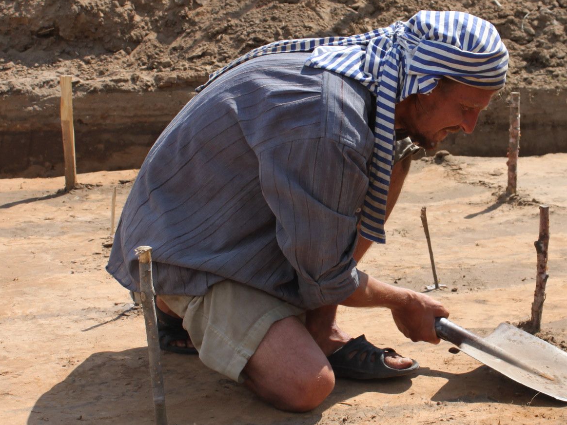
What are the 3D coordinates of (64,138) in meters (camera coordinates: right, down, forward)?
(-1.42, -0.49, 6.23)

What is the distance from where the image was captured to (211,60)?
752 centimetres

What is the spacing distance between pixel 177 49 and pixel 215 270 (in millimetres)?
5101

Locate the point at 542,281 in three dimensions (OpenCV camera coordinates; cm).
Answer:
(101, 27, 351)

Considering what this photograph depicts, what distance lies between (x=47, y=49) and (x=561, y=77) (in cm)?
427

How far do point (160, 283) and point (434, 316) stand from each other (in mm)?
916

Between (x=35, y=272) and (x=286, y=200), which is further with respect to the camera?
(x=35, y=272)

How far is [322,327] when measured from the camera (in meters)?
3.20

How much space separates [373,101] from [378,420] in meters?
1.01

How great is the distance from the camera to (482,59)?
8.76 ft

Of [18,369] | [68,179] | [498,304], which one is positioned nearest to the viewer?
[18,369]

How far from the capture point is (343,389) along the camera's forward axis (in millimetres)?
3192

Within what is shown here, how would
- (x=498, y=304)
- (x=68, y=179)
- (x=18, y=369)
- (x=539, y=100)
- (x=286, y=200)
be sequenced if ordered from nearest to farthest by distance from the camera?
(x=286, y=200)
(x=18, y=369)
(x=498, y=304)
(x=68, y=179)
(x=539, y=100)

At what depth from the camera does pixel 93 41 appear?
782 centimetres

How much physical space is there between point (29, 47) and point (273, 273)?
5442 millimetres

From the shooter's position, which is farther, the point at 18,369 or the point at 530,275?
the point at 530,275

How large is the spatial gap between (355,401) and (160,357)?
2.21ft

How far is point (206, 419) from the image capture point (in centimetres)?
295

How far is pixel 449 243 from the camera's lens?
497 centimetres

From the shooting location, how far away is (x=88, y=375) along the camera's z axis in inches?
130

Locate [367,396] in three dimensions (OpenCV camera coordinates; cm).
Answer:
(29, 62, 313)

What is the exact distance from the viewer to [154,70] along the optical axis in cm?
752

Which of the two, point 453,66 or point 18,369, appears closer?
point 453,66
